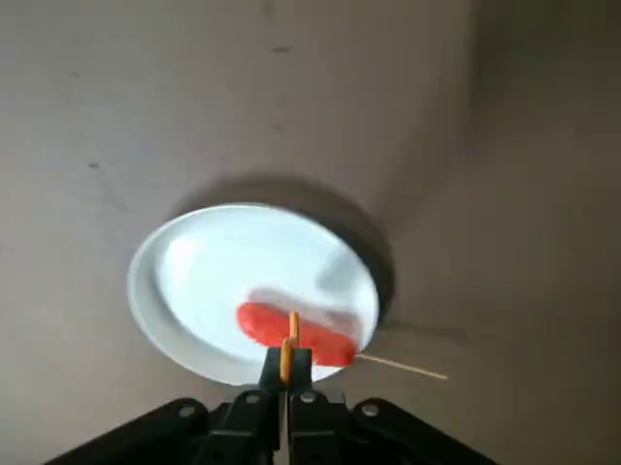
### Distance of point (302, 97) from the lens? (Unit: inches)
around 8.3 in

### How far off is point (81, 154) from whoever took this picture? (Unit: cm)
around 23.6 cm

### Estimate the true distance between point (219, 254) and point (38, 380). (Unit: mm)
around 269 mm

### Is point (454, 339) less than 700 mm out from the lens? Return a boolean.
true

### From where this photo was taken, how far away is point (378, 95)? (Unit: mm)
around 206 mm

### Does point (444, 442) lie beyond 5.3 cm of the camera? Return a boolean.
true

